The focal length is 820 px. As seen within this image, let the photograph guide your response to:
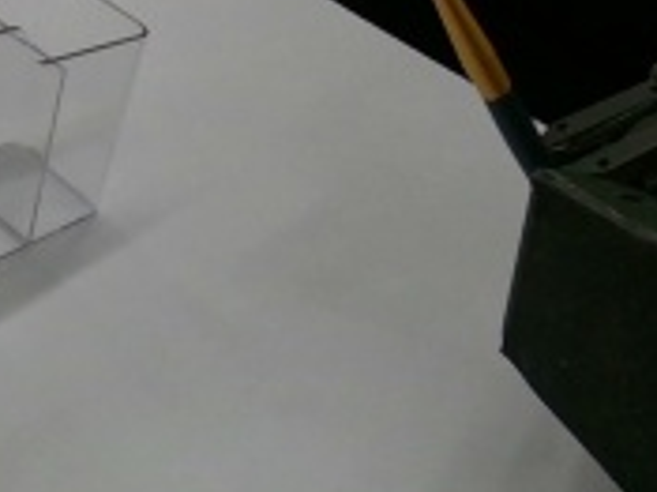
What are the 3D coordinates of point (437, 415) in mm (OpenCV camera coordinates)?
(41, 66, 328)

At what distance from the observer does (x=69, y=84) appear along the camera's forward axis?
26.7cm

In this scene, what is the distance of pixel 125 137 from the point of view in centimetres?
39.2

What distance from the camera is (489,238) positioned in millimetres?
447

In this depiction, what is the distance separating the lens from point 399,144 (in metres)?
0.489

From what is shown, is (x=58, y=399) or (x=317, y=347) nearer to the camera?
(x=58, y=399)

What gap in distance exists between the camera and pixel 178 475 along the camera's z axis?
0.257 meters

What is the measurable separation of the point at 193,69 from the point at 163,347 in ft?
0.726

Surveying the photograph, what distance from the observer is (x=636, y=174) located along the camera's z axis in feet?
0.781

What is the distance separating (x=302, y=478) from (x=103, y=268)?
4.49 inches

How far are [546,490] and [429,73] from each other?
0.338 meters

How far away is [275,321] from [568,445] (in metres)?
0.127

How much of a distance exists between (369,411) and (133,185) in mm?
146

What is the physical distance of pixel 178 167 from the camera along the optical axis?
0.388 metres

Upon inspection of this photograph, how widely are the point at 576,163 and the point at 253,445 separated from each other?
0.135m

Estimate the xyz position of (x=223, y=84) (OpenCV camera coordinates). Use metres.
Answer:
(-0.061, -0.092, 0.467)

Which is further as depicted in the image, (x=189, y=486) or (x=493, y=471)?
(x=493, y=471)

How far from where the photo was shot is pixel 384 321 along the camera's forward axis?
36.1 centimetres

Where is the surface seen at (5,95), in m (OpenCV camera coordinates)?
(-0.100, -0.047, 0.241)

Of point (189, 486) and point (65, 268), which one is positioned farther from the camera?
point (65, 268)

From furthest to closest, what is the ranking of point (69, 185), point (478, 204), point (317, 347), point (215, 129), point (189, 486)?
1. point (478, 204)
2. point (215, 129)
3. point (317, 347)
4. point (69, 185)
5. point (189, 486)

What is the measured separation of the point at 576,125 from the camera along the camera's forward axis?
254 mm

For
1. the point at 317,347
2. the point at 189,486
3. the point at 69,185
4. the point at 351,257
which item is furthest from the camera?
the point at 351,257
